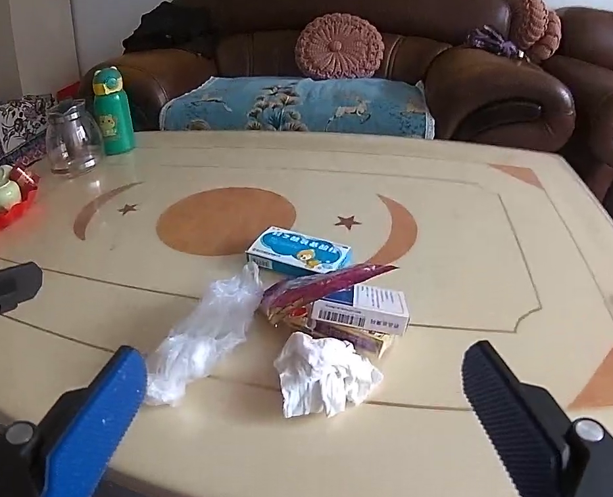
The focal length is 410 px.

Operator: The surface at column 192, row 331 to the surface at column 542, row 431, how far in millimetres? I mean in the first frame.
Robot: 308 millimeters
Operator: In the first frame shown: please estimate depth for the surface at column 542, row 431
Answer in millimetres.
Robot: 71 millimeters
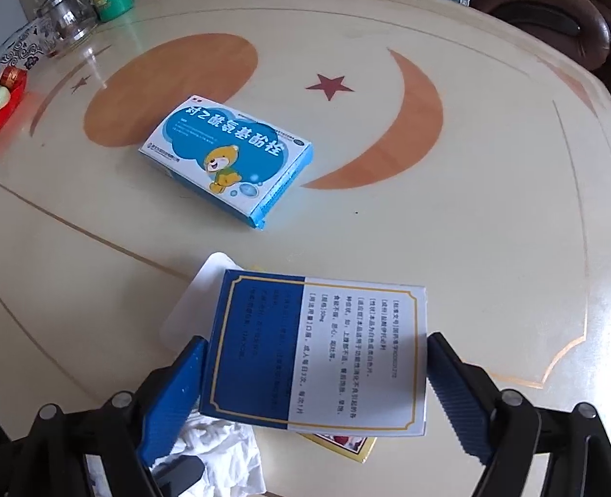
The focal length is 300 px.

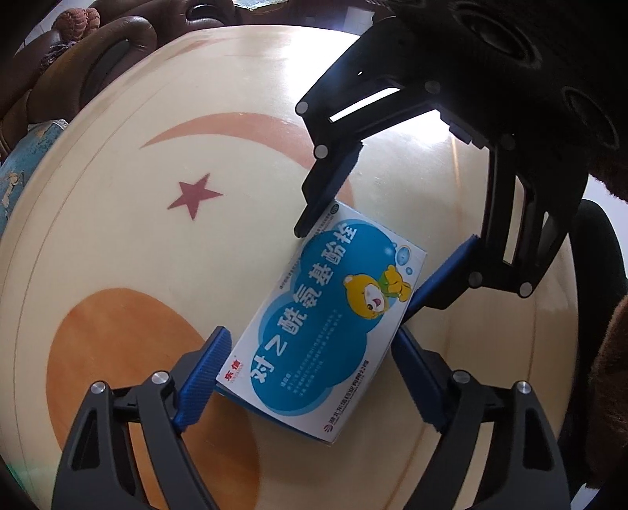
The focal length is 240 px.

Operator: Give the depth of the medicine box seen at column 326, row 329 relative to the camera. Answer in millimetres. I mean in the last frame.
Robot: 100 millimeters
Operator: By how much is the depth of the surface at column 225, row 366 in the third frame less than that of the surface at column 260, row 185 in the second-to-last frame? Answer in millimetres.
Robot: 76 millimeters
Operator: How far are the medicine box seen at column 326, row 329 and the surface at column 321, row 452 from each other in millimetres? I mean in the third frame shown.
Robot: 73 millimeters
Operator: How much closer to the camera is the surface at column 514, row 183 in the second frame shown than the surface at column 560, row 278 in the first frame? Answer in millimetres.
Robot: 258 millimeters
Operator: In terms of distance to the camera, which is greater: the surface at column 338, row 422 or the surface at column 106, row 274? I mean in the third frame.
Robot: the surface at column 106, row 274
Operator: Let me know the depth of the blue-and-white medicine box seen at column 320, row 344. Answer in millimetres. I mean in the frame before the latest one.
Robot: 107 millimeters
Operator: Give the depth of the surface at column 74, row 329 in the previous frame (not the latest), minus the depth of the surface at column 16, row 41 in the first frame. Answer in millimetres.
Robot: -1583 millimeters
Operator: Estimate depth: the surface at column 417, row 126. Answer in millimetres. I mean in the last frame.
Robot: 194 millimeters
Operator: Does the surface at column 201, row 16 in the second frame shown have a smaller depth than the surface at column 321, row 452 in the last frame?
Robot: no
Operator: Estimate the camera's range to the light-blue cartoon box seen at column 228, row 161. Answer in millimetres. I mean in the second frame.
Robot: 173 millimeters
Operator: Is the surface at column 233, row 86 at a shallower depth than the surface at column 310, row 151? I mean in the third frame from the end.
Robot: no
